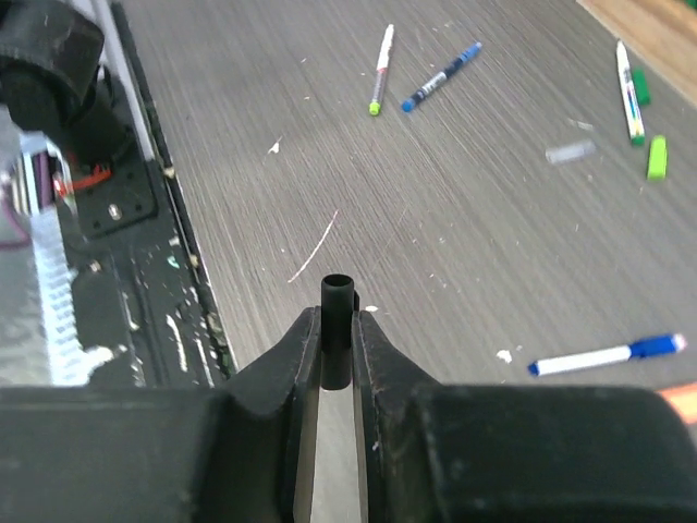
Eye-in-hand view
Prompt: Which is the more distant of point (572, 307) and the short black pen cap at (338, 292)?
Response: point (572, 307)

Prompt: Which is the more distant of point (548, 64) and point (249, 353)?
Response: point (548, 64)

Prompt: What is the Euclidean distance between point (572, 307) and the short black pen cap at (338, 292)?
Response: about 263 millimeters

Prompt: How far back from the lens is point (254, 81)?
Response: about 459 millimeters

Prompt: Estimate depth: point (335, 59).
Response: about 462 millimeters

Prompt: how far point (254, 81) from point (650, 92)
Response: about 398 millimeters

Prompt: How far does the camera sit from point (141, 104)?
Response: about 458 millimeters

